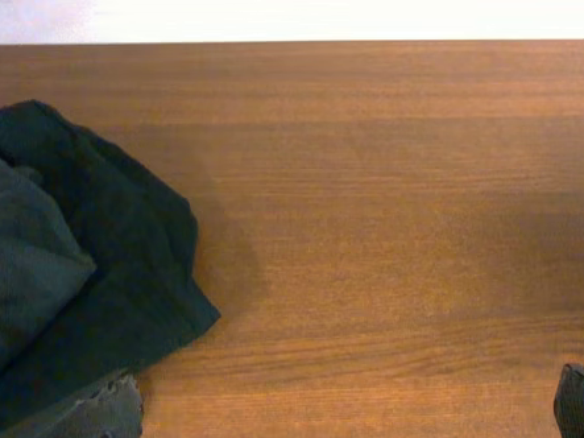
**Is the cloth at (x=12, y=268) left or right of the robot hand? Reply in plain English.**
From what I can see, left.

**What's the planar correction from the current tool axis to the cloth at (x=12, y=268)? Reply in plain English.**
Go 195mm to the left and 51mm down.

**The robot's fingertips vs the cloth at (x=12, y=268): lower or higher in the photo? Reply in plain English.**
The robot's fingertips are lower in the photo.

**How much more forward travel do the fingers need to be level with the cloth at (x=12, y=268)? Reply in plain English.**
That'd be 140mm.

